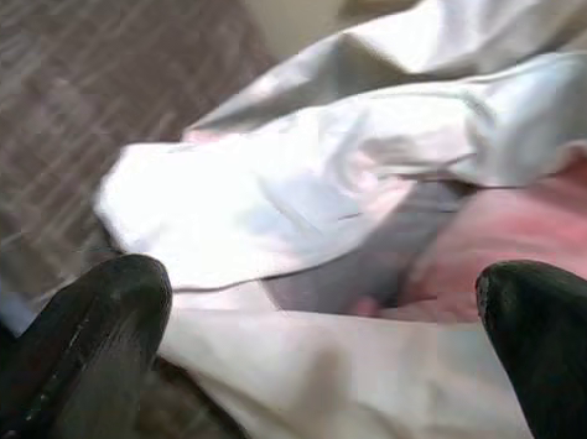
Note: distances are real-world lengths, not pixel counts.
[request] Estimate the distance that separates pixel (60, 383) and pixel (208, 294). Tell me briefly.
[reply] As the crow flies, pixel (60, 383) to pixel (208, 294) is 24.6 centimeters.
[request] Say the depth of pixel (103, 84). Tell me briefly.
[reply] The camera is separated from pixel (103, 84) by 38.2 centimeters.
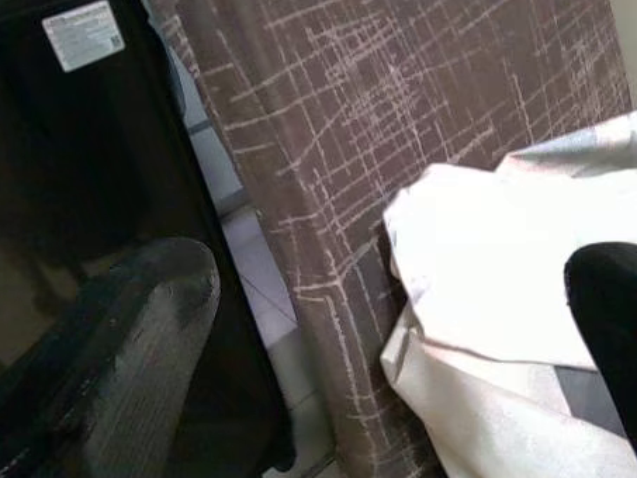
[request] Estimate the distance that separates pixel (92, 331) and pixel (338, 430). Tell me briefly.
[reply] As the crow flies, pixel (92, 331) to pixel (338, 430) is 37.3 centimeters.
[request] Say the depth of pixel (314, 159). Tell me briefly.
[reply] The camera is separated from pixel (314, 159) by 32.7 centimeters.
